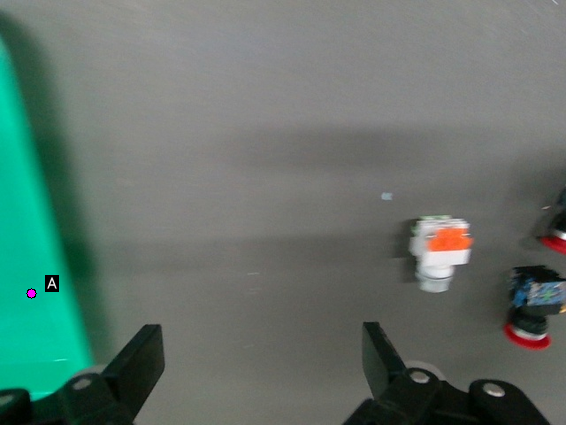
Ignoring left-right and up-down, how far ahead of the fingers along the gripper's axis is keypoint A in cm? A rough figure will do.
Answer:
14 centimeters
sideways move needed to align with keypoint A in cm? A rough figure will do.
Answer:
left: 22 centimeters
